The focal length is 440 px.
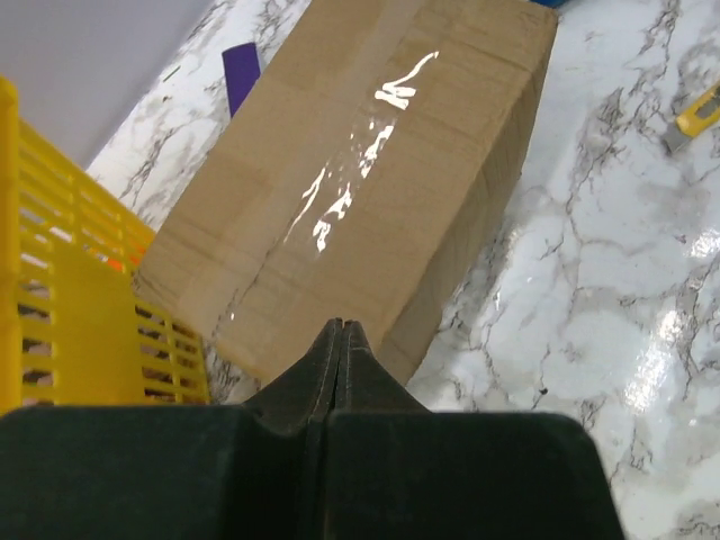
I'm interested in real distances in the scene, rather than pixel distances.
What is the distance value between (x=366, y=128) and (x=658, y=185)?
0.281 metres

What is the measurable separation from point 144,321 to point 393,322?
0.710 feet

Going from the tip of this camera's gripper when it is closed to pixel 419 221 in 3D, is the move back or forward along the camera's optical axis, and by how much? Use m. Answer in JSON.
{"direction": "forward", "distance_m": 0.066}

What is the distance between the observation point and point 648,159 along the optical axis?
0.378 metres

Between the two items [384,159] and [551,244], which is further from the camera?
[551,244]

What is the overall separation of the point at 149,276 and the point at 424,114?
0.173 m

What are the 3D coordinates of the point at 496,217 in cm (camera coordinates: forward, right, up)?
(35.0, 10.6, 4.6)

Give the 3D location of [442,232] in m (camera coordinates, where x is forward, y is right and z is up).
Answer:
(0.211, 0.038, 0.021)

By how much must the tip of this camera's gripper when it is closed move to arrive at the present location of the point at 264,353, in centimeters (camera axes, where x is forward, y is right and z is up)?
(6.2, -4.1, -1.9)

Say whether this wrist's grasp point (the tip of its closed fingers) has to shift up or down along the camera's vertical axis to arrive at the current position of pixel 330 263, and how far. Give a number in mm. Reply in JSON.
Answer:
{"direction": "up", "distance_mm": 24}

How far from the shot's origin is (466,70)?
0.236m

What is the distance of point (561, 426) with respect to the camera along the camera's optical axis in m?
0.033

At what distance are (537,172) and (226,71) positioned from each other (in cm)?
32.7

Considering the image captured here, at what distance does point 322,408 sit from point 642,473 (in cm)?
33.5

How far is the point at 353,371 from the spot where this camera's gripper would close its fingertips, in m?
0.052

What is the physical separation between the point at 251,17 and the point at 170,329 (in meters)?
0.408

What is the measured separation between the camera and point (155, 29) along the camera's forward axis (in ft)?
1.738

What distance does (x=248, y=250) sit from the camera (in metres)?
0.231

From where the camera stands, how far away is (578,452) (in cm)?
3.2

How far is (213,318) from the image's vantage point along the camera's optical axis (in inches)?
8.79

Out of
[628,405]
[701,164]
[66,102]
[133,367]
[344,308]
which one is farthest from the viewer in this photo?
[66,102]

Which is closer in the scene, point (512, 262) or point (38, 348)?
point (38, 348)

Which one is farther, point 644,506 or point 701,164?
point 701,164

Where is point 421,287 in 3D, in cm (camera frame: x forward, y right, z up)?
(21.6, 2.8, -0.6)

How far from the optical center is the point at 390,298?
8.12 inches

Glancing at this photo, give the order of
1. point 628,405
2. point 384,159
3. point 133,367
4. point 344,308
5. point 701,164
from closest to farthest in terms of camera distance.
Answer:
point 344,308 < point 384,159 < point 133,367 < point 628,405 < point 701,164

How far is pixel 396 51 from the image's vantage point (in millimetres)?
246
